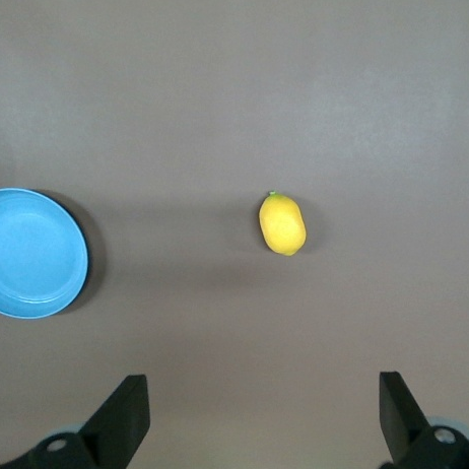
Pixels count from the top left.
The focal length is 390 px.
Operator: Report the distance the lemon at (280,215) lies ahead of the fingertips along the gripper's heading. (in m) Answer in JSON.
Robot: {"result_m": 0.380}
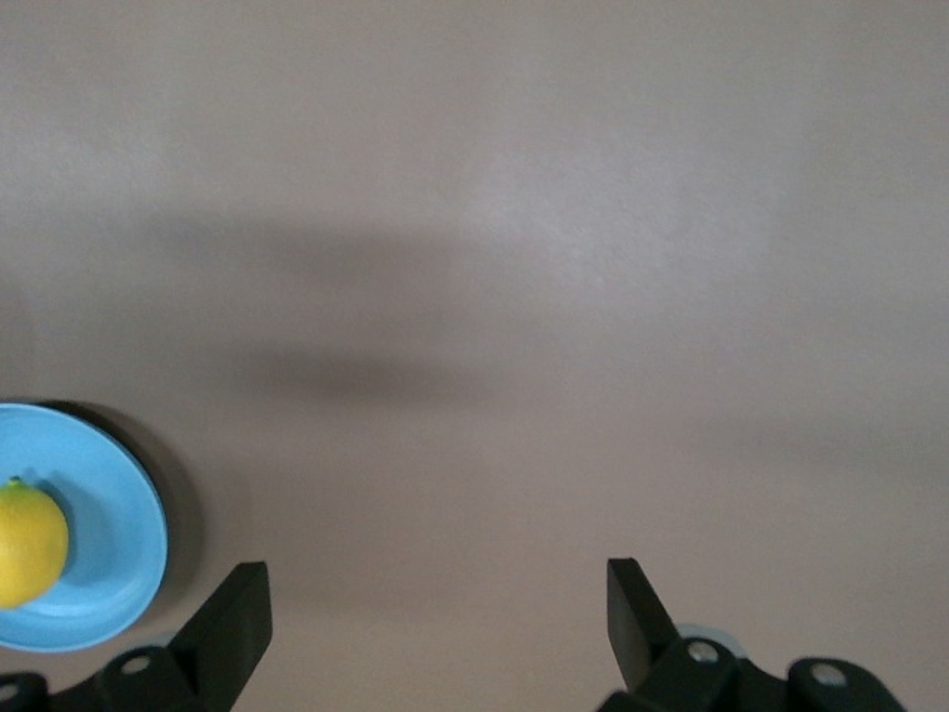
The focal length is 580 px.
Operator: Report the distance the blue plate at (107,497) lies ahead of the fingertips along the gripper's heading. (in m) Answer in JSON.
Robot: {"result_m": 0.263}
